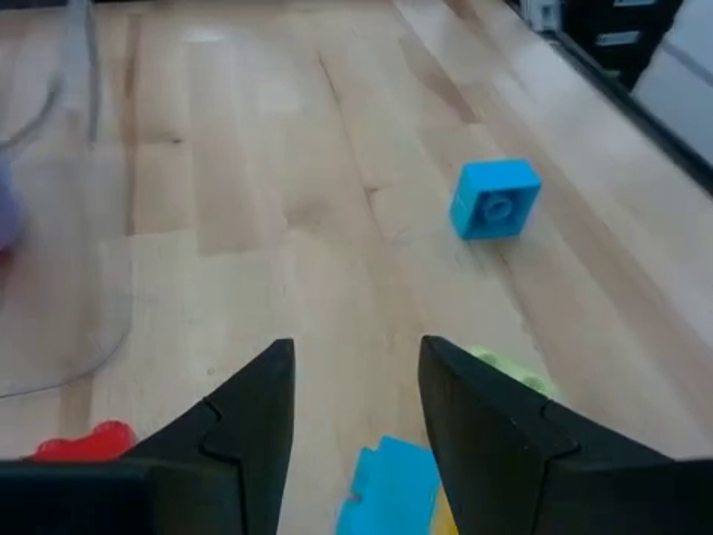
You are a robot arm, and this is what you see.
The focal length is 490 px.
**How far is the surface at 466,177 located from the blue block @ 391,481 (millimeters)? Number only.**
144

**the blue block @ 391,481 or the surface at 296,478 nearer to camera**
blue block @ 391,481

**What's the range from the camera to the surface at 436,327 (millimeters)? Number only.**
210

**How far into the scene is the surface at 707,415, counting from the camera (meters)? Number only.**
0.194

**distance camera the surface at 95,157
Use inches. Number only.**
10.4

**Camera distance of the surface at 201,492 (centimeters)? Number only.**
4.6

